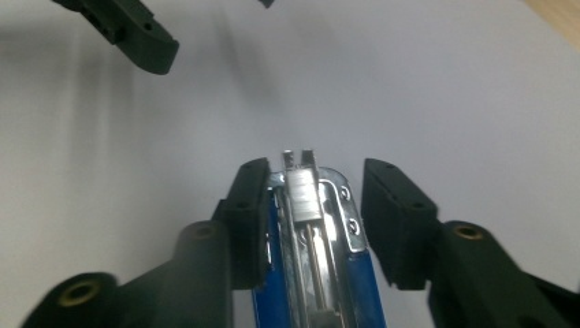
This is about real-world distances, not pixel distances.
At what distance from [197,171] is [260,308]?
3.40 inches

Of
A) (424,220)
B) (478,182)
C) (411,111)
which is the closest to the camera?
(424,220)

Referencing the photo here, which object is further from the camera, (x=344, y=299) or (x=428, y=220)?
(x=344, y=299)

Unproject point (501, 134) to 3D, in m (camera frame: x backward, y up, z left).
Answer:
(-0.187, 0.018, -0.134)

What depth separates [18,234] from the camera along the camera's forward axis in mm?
157

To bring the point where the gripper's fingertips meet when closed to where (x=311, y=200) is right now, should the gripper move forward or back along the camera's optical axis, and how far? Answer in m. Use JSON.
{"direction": "forward", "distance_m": 0.019}

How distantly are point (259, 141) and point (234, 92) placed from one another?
47 millimetres

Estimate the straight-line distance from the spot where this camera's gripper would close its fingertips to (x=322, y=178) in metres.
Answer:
0.039

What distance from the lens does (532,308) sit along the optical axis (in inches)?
1.90

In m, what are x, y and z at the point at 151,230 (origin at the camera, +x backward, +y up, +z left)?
(-0.157, -0.035, 0.073)

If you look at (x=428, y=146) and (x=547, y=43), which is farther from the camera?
(x=547, y=43)

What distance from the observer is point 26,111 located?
0.665ft

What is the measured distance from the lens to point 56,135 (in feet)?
0.627

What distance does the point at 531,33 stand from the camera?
0.239 metres

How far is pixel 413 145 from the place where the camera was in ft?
0.603

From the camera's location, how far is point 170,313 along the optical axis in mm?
49

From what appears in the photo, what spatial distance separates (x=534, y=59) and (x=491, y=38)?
3.4 cm

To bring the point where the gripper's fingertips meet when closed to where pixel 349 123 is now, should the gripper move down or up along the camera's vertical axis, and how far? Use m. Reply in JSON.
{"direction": "up", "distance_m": 0.033}

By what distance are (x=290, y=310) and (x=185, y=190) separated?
0.090 m

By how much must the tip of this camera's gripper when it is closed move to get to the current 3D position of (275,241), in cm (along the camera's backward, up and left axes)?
(-2.2, -2.9, 1.5)

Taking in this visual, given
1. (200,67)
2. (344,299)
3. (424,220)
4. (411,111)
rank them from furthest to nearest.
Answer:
(200,67) → (411,111) → (344,299) → (424,220)

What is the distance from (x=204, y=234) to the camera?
7.0cm

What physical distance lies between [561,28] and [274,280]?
0.331 meters

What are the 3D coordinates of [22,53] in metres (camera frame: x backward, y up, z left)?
(-0.235, 0.087, 0.212)

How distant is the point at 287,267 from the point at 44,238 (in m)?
0.132

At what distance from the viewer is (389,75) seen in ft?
0.711

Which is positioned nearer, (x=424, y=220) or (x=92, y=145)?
(x=424, y=220)
